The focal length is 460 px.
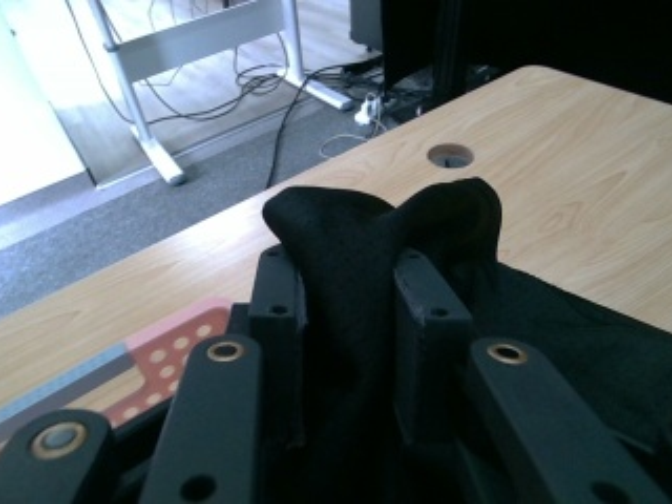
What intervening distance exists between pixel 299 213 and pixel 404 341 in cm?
3.7

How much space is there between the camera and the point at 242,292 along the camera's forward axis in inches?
15.11

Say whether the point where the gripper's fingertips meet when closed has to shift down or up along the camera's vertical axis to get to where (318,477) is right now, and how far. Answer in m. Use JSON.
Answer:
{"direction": "down", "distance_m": 0.034}

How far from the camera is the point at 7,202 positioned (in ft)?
5.17

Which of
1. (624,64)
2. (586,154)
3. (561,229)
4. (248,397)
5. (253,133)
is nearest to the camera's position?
(248,397)

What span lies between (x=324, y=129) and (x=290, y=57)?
1.632ft

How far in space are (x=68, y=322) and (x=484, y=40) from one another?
1608 millimetres

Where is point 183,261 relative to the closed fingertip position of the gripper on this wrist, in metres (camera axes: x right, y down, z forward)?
(-0.143, 0.001, 0.303)

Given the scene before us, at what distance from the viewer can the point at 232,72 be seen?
231.5 cm

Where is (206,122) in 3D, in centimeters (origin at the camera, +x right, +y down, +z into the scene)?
(-57.2, -57.0, 196.8)

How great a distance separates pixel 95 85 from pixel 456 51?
1.75m

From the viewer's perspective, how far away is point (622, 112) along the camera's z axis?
21.55 inches

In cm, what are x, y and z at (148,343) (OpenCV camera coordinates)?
(-10.8, 5.2, 25.3)

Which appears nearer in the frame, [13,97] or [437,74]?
[13,97]

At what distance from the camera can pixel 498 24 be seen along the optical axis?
1491mm

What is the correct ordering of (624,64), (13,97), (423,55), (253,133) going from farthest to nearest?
(253,133) → (423,55) → (13,97) → (624,64)

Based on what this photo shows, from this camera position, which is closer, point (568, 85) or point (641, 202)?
point (641, 202)

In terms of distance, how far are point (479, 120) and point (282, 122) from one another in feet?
4.79

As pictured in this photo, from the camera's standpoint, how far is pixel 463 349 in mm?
79

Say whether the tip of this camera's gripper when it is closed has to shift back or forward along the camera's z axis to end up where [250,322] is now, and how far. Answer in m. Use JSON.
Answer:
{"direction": "back", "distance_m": 0.036}

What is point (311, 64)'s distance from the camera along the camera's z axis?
2328mm

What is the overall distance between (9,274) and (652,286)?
1.61m

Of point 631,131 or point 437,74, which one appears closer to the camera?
point 631,131

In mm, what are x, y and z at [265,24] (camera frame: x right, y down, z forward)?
(-298, -957, 1889)

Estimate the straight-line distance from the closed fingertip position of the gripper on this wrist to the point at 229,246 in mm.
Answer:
329

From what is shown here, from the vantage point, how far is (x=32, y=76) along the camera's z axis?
4.580ft

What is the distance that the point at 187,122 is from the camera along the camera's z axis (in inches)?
78.02
